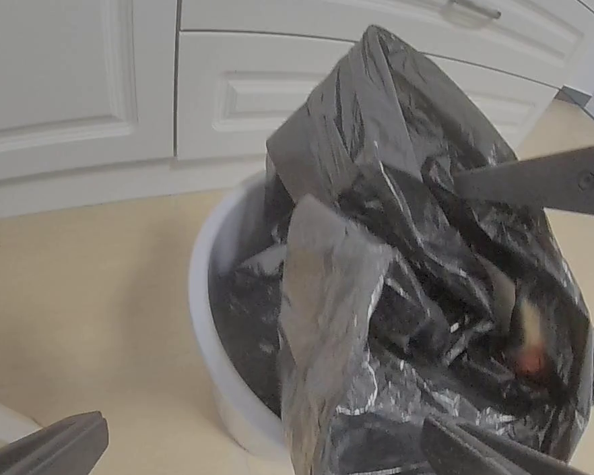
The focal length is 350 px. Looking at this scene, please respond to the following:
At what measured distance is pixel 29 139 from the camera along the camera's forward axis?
1.128ft

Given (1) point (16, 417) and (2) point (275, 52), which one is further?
(2) point (275, 52)

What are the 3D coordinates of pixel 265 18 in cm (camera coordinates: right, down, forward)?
(-3.2, -24.4, 35.1)

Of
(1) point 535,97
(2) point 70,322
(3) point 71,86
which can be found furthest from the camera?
(1) point 535,97

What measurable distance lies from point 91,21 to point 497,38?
0.578 m

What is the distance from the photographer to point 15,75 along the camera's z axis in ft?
0.916

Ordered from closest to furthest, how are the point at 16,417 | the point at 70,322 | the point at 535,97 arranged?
the point at 16,417 → the point at 70,322 → the point at 535,97

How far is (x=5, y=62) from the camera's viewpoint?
0.263 m

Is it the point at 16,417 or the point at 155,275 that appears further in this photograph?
the point at 155,275

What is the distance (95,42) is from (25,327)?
33.9cm

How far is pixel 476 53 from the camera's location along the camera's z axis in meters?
0.497

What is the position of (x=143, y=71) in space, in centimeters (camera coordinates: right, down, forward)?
(-16.7, -18.7, 34.5)

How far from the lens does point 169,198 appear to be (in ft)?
1.710

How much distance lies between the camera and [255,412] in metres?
0.155

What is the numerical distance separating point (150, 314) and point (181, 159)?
0.215 meters

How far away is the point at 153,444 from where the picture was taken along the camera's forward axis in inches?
12.26

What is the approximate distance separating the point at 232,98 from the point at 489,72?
17.68 inches

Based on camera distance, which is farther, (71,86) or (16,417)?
(71,86)

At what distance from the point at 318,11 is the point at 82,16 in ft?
0.838

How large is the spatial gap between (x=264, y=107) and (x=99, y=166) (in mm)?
239

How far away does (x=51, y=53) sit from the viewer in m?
0.282

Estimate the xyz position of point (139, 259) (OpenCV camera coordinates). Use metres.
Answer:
(-0.213, 0.028, 0.443)

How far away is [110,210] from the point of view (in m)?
0.478
